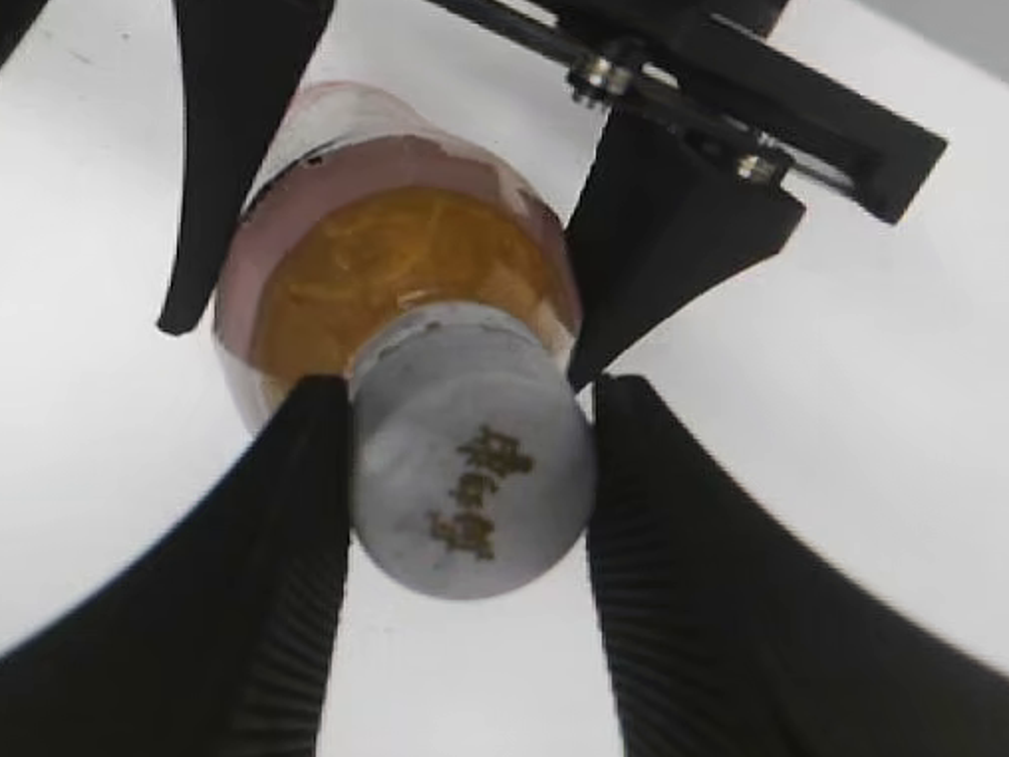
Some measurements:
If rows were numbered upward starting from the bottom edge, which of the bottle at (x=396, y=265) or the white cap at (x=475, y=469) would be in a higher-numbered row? the bottle
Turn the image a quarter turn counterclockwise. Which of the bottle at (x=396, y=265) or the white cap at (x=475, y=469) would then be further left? the bottle
